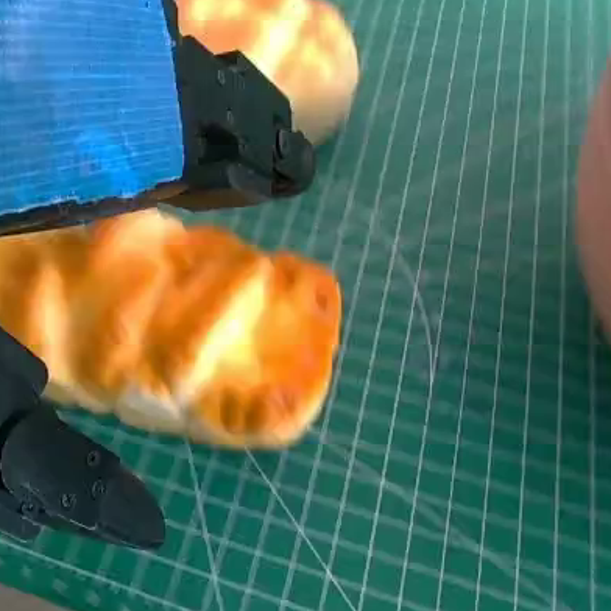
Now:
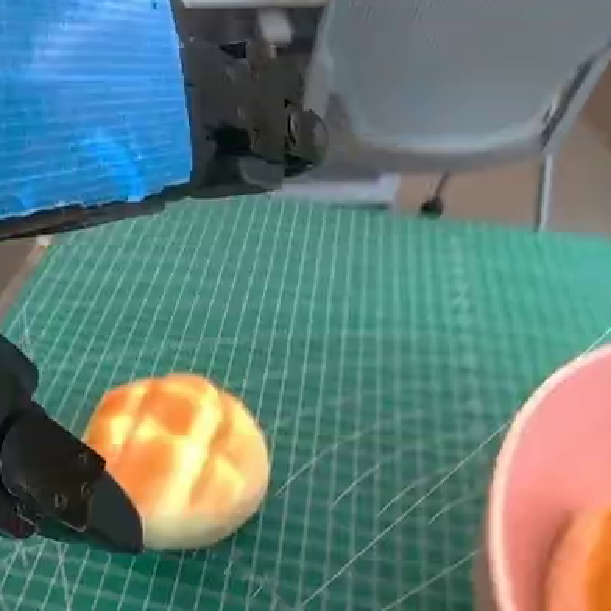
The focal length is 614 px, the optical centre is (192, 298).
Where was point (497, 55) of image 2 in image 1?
out of view
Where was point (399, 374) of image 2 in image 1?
[505, 34]
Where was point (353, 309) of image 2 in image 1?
out of view
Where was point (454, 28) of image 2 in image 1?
out of view
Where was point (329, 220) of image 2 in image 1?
out of view
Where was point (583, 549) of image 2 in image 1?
out of view
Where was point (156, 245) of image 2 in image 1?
out of view
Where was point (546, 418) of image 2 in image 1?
out of view
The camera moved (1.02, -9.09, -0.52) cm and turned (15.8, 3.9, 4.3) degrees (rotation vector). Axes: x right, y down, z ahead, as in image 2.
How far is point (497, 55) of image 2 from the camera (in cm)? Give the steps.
Match in image 1: out of view, so can't triangulate
Estimated depth ~ 85.4 cm
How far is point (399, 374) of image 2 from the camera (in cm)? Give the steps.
Match in image 1: (505, 34)
Lens distortion: small
Corrected for the turn = (505, 34) rotated by (-15.8, -3.9, -4.3) degrees = (420, 204)
Disparity in y = 204 - 374 = -170 px
Pixels from centre = 204 - 298 = -94 px
Depth = (focal length * move down - pixels from centre * move ahead) / disparity = (614 * (-9.09) - (-94) * (-0.52)) / (-170) = (-5581.26 - 48.88) / (-170) = -5630.14 / (-170) = 33.1 cm
